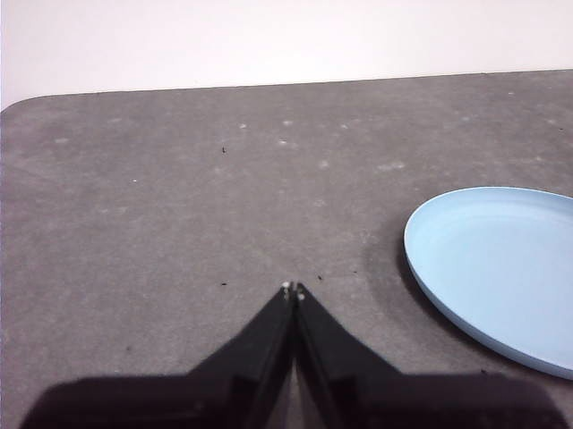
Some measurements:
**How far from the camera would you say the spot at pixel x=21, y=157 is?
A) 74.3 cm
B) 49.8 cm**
B

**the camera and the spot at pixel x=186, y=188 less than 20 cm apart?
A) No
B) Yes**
A

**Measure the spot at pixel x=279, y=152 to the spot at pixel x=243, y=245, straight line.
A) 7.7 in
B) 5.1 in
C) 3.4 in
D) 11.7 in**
A

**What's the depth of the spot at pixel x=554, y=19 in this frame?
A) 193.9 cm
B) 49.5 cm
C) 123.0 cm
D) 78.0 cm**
D

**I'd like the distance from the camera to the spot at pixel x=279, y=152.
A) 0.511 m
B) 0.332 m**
A

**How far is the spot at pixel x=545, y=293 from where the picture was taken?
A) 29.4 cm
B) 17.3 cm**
A

